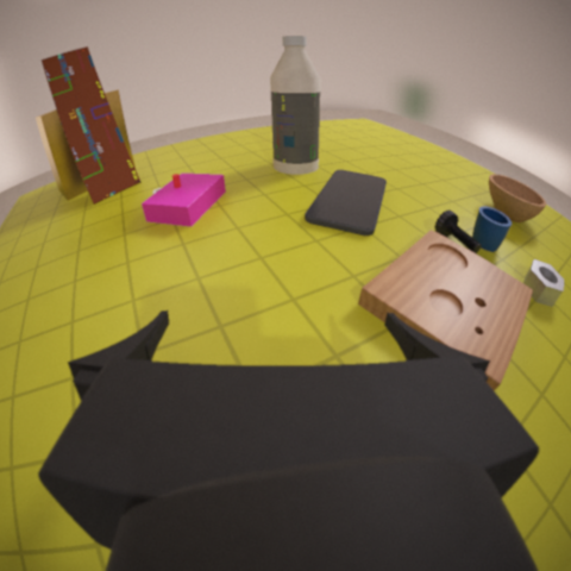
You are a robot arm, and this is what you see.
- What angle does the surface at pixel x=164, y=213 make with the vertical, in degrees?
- about 0°
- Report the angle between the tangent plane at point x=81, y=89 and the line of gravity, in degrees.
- about 27°
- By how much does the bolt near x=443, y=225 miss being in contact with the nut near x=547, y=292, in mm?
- about 55 mm
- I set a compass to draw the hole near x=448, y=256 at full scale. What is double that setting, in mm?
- about 38 mm
